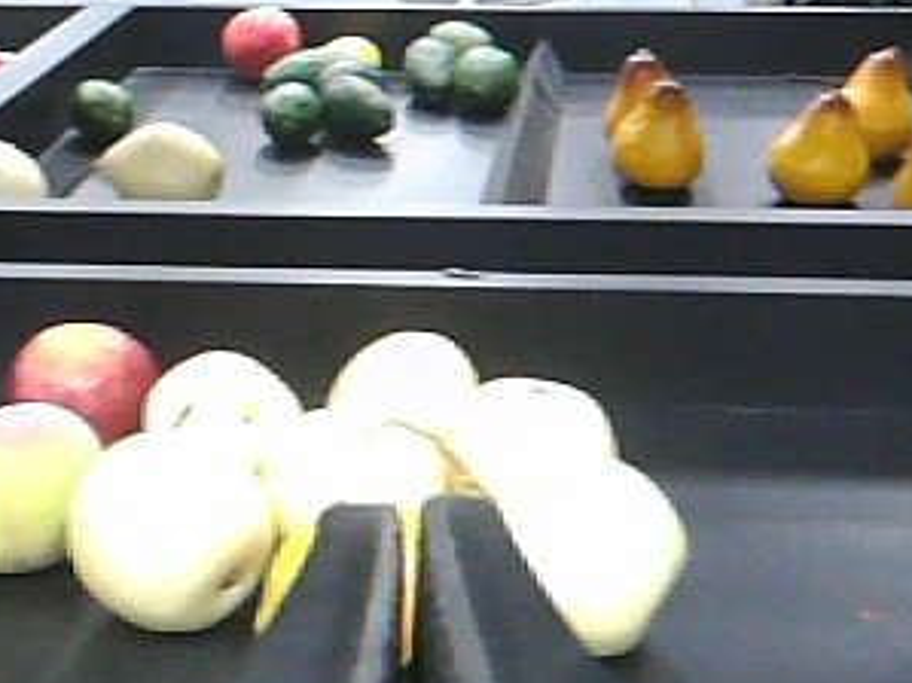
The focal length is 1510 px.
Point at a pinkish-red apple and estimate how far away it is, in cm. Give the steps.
Pixel: (260, 35)
Endpoints: (232, 64), (286, 10)
Apparent size = sqrt((286 - 232)^2 + (64 - 10)^2) = 76 px
True size: about 8.0 cm
Depth = focal length * true size / apparent size = 1510 * 8.0 / 76 = 158.9 cm
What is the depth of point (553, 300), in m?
0.841
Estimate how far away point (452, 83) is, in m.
1.464
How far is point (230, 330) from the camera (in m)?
0.864
